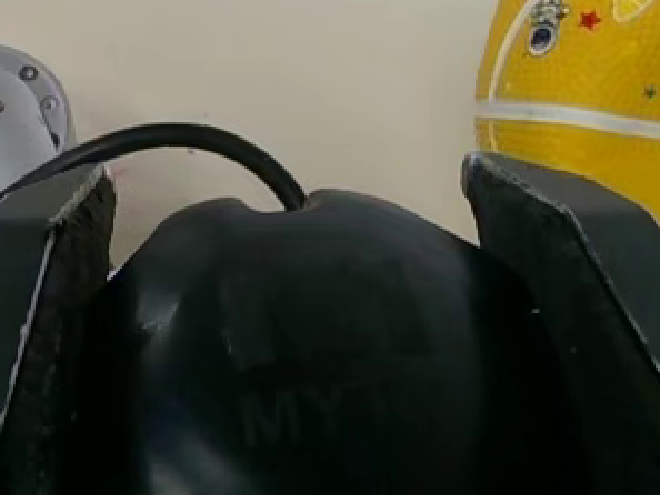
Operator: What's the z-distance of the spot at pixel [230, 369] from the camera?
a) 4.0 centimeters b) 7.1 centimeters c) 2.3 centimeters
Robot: b) 7.1 centimeters
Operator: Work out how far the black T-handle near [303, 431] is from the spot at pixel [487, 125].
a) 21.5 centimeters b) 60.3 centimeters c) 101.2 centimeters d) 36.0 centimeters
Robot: a) 21.5 centimeters
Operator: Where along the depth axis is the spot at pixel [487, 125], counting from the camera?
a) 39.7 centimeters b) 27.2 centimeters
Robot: b) 27.2 centimeters
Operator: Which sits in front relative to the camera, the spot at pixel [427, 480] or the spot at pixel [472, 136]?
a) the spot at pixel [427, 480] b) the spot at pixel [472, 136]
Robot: a) the spot at pixel [427, 480]
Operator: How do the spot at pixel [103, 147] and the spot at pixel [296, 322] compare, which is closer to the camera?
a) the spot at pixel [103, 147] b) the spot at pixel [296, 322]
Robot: b) the spot at pixel [296, 322]
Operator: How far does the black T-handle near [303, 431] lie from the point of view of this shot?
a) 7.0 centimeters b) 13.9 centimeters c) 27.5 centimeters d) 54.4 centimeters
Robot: a) 7.0 centimeters
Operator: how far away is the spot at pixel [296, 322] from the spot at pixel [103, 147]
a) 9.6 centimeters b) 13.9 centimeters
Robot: b) 13.9 centimeters
